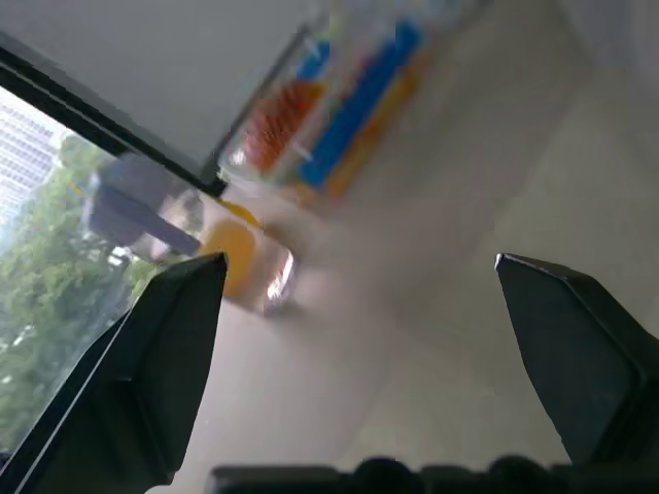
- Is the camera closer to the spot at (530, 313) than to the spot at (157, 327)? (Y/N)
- N.
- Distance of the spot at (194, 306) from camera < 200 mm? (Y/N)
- Y.
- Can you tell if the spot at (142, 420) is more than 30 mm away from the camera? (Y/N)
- Y.
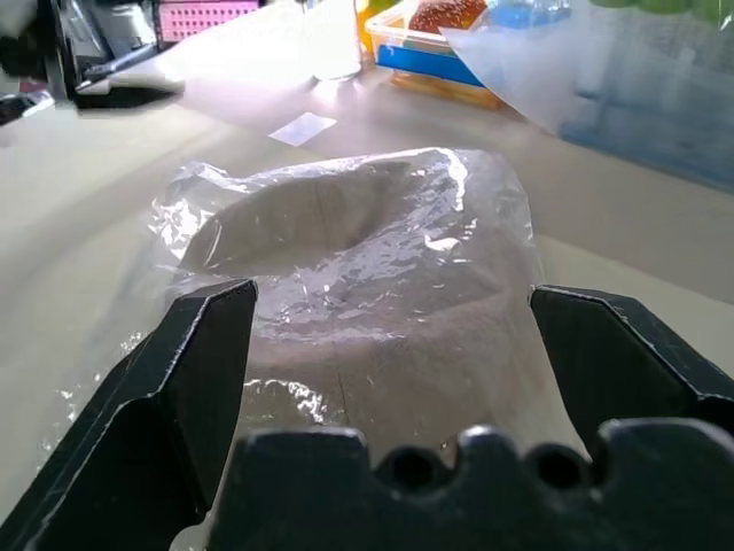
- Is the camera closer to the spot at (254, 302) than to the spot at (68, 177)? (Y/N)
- Y.
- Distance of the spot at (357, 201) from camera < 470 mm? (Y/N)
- Y.
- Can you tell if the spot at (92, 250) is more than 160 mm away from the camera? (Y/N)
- Y.
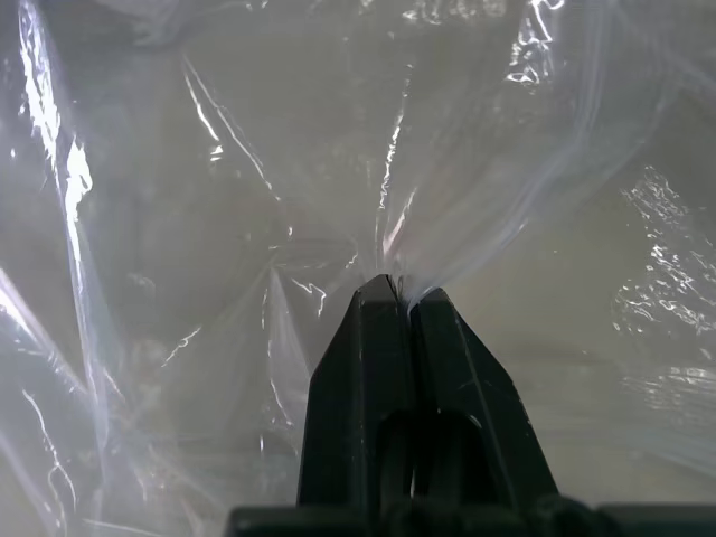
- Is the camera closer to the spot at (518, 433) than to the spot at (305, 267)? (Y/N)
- Y.
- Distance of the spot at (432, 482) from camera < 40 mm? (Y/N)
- N.
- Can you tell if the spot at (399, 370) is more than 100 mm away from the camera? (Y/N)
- N.
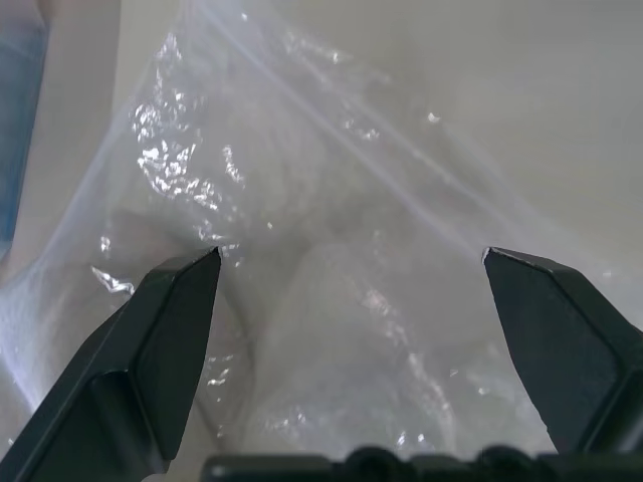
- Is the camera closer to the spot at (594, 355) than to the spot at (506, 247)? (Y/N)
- Y.
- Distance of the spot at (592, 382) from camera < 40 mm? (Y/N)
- N.
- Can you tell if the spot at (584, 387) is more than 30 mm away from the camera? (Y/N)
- Y.
